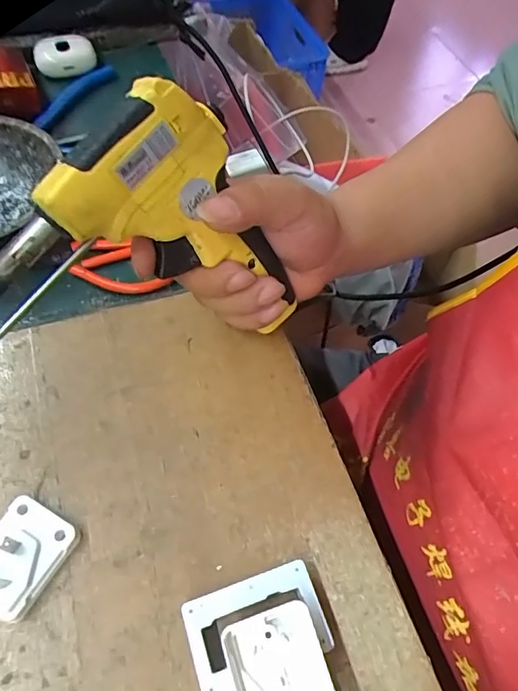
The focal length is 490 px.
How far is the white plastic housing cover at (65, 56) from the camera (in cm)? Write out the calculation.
Edge pixels: (33, 57), (97, 57)
True span ≈ 5.9 cm
Apparent span = 97 − 33 = 64 px
Distance from the camera = focal length × true span / apparent span = 490 × 5.9 / 64 = 45.2 cm
